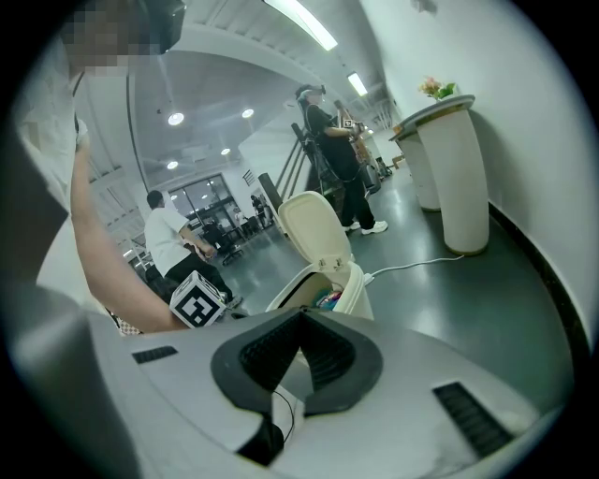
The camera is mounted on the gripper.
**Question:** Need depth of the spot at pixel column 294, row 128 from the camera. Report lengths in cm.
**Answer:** That's 389.6 cm.

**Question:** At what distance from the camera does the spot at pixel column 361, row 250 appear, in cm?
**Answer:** Close to 122.3 cm.

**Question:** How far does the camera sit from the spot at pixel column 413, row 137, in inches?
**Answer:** It's about 34.1 in away.

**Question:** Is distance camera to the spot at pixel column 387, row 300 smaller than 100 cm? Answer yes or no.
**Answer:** Yes.

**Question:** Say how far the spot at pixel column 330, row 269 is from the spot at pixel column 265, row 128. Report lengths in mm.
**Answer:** Around 4058 mm.

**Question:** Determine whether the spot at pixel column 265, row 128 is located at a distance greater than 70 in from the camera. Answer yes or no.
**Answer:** Yes.

